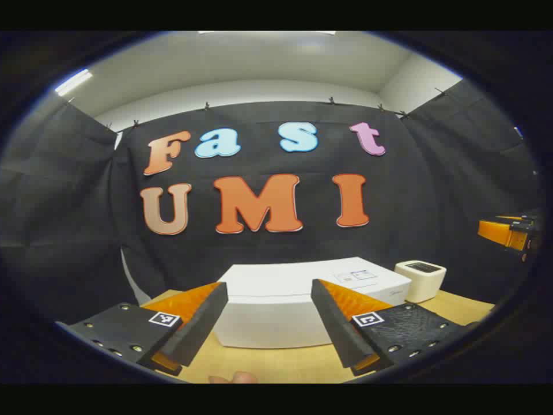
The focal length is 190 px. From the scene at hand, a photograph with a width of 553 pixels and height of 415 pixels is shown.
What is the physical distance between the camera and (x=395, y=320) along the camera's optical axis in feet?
0.222

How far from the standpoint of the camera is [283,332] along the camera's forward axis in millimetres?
313

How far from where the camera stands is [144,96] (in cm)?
99.1

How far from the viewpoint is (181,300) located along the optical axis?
0.344 ft

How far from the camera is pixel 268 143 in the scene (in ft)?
2.799

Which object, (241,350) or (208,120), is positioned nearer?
(241,350)

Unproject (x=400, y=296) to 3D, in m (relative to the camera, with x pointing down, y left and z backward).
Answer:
(0.233, -0.300, -0.313)

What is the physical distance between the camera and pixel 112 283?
630mm

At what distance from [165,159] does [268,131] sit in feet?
1.866

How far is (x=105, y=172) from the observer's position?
73.6 centimetres

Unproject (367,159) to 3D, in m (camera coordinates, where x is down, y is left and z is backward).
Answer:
(-0.252, -0.429, -0.765)

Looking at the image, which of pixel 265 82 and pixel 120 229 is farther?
pixel 265 82

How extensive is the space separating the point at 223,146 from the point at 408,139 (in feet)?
3.227

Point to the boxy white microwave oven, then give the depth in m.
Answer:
(295, 305), 0.305 m

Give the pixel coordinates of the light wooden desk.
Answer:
[272,363]

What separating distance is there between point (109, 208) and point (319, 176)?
1158 millimetres

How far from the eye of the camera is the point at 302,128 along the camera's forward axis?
853 mm

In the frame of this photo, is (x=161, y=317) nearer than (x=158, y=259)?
Yes

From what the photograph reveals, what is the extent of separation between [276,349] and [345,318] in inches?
15.65
